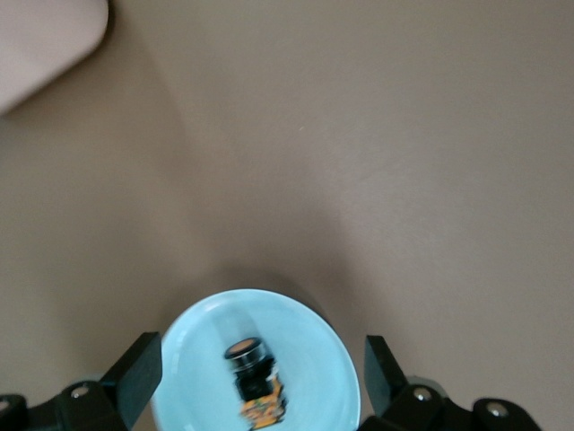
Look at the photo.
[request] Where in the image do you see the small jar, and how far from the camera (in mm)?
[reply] (256, 382), 281 mm
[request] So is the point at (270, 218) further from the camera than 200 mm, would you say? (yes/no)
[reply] Yes.
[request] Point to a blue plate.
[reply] (309, 355)
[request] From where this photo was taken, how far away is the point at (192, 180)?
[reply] Around 325 mm.
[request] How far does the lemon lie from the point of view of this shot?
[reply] I can't see the lemon here.
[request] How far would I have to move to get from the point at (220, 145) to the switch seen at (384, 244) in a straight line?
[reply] I don't see a switch.
